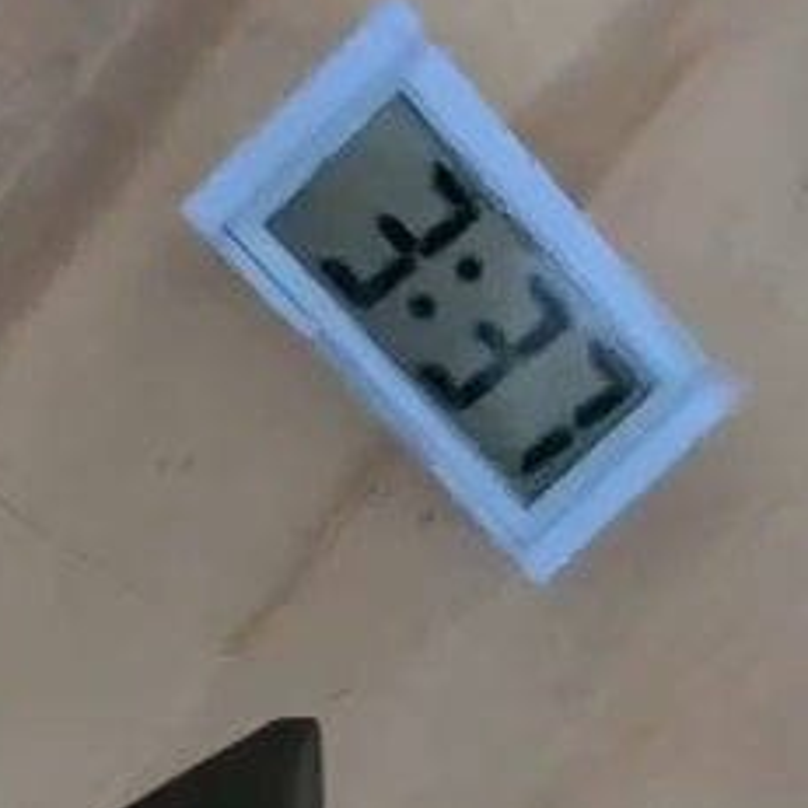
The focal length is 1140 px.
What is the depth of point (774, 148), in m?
0.147
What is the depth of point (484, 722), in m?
0.162
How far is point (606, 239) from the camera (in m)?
0.148
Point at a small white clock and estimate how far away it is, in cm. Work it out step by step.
Position in the image: (383, 211)
Endpoints: (288, 102), (654, 483)
Apparent span = √((654 − 288)² + (483 − 102)²) = 528 px
Actual span ≈ 6.2 cm
Depth = focal length × actual span ÷ apparent span = 1140 × 6.2 ÷ 528 = 13.4 cm
